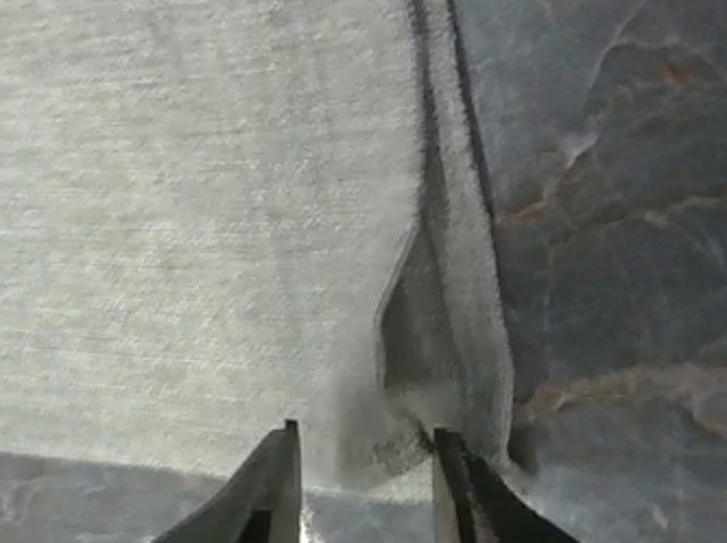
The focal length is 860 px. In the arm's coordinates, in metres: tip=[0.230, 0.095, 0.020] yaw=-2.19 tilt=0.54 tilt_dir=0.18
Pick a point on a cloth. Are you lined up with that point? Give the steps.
Cloth: pixel (79, 151)
Going straight down, the gripper lands at: (394, 410)
Error right in the picture ≈ -0.063 m
Error up in the picture ≈ 0.044 m
Picture right, in the arm's axes = (cos(yaw), sin(yaw)) = (cos(-2.19), sin(-2.19)) = (-0.580, -0.814)
Picture up, in the arm's axes = (-sin(yaw), cos(yaw)) = (0.814, -0.580)
Move = error right · picture right + error up · picture up = -0.063 · (-0.580, -0.814) + 0.044 · (0.814, -0.580) = (0.072, 0.026) m
Goal = tip + move = (0.230, 0.095) + (0.072, 0.026) = (0.302, 0.121) m
Distance to move = √(0.072² + 0.026²) = 0.077 m
Lined up (within 0.02 m)? 0.077 ≥ 0.02, so no
